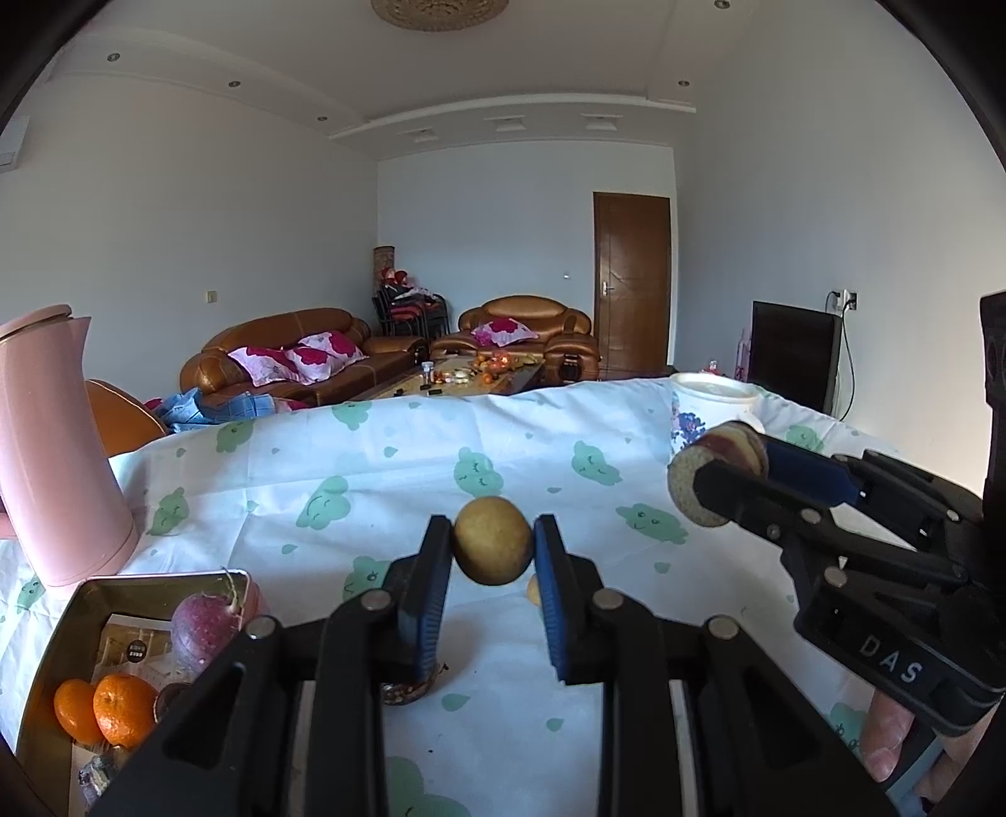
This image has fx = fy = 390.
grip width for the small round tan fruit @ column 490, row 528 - 2.2 cm.
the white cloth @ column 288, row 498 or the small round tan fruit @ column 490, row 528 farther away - The white cloth.
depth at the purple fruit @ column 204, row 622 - 12.8 cm.
